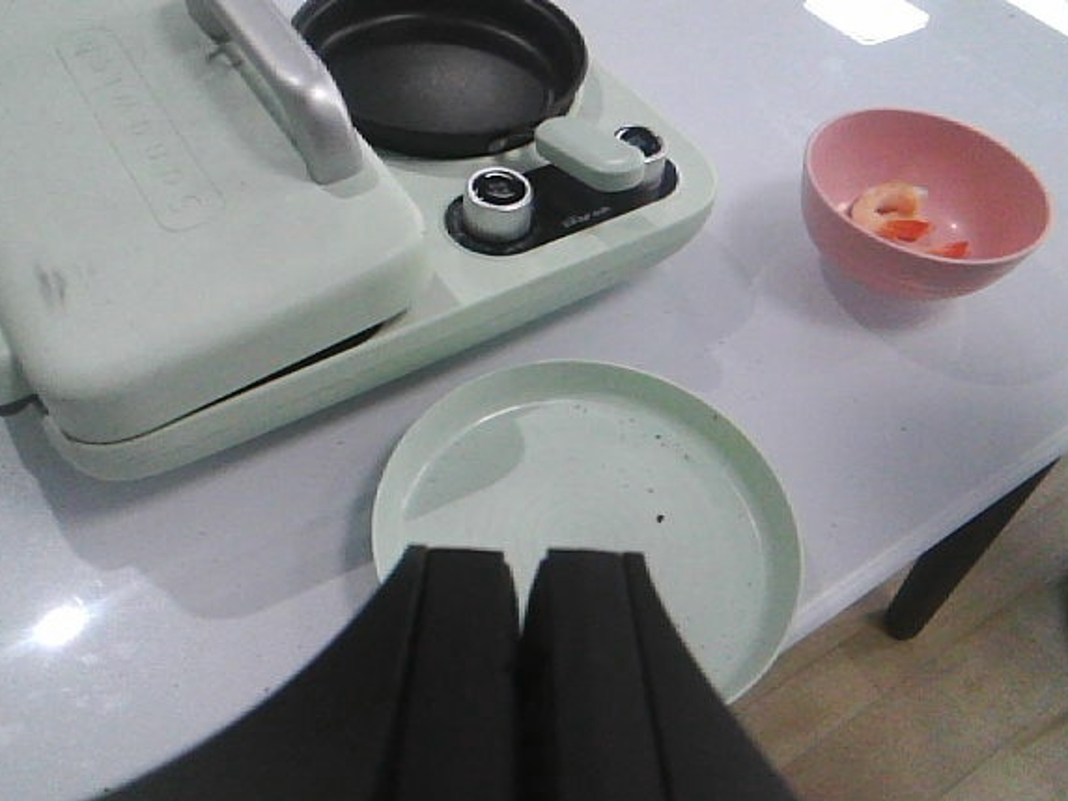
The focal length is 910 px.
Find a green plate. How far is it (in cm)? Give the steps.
Pixel: (544, 456)
Edges: (405, 435), (800, 577)
Apparent span = sqrt((800 - 405)^2 + (577 - 435)^2) = 420 px
Actual span: about 18.4 cm
Distance = focal length * actual span / apparent span = 910 * 18.4 / 420 = 39.9 cm
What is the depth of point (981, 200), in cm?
54.4
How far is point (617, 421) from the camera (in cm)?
45.2
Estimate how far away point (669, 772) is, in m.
0.07
